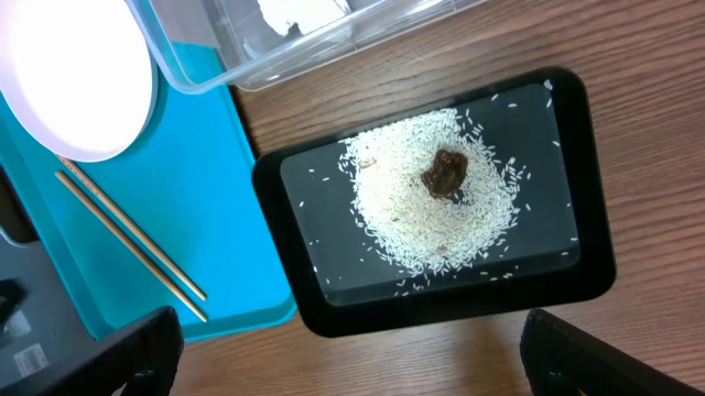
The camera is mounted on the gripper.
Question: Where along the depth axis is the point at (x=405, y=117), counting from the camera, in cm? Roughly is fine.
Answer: It's roughly 31 cm from the lens.

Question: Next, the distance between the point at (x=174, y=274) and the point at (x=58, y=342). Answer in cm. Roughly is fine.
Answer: Approximately 18 cm.

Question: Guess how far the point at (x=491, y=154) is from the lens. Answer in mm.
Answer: Its depth is about 305 mm.

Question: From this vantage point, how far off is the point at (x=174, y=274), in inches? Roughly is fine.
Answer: The camera is 16 in from the point at (x=174, y=274).

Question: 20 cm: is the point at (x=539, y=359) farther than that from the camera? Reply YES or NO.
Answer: NO

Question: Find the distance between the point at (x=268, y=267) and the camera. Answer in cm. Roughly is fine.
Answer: The camera is 38 cm from the point at (x=268, y=267).

